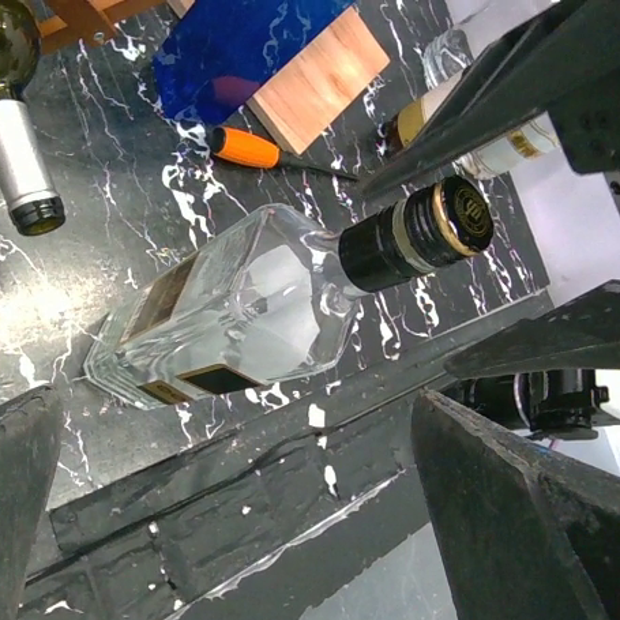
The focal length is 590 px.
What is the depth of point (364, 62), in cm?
64.0
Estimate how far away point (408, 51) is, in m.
0.72
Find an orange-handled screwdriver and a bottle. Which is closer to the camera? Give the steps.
Orange-handled screwdriver: at (240, 149), depth ≈ 49.5 cm
Bottle: at (236, 326), depth ≈ 25.9 cm
Comparison: 25.9 < 49.5
Closer: bottle
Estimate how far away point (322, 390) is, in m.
0.52
